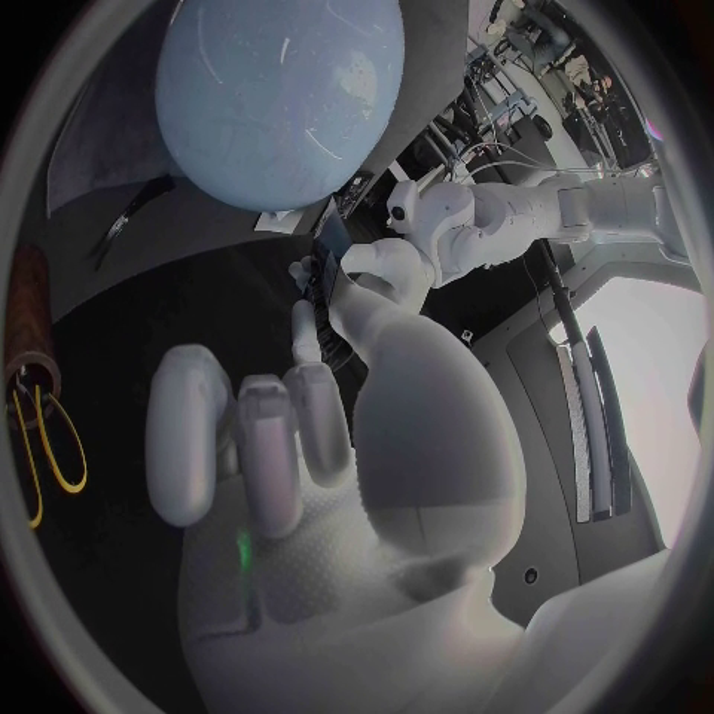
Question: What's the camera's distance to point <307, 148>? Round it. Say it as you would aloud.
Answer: Eight centimetres.

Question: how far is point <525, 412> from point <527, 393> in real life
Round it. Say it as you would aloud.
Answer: Eighteen centimetres.

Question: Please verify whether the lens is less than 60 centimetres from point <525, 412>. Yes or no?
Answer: No.

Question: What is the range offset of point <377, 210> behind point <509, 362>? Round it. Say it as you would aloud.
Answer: Seventy-two centimetres.

